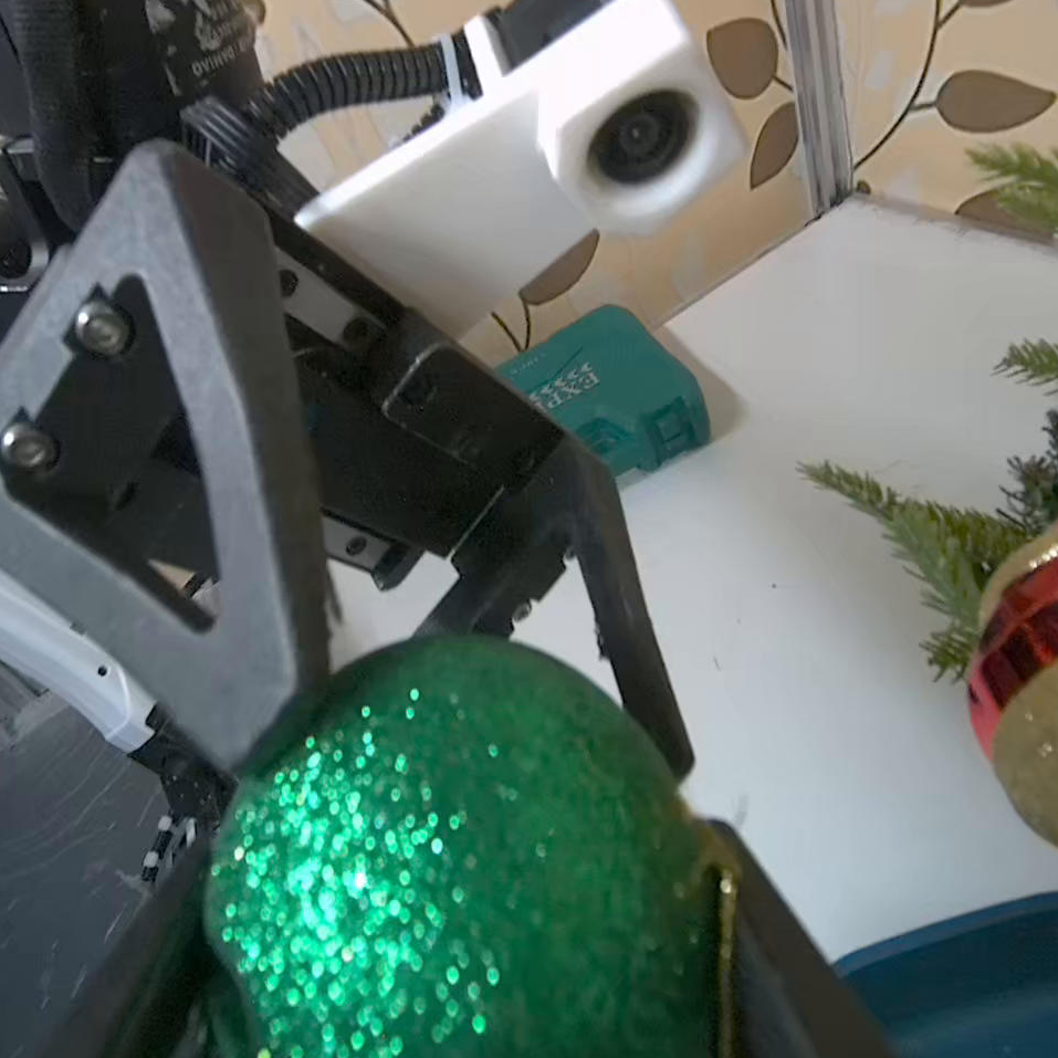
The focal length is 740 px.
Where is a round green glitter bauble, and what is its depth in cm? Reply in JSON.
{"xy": [463, 897], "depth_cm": 7.4}
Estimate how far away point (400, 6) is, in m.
0.644
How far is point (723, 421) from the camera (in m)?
0.633
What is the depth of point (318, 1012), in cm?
7.4
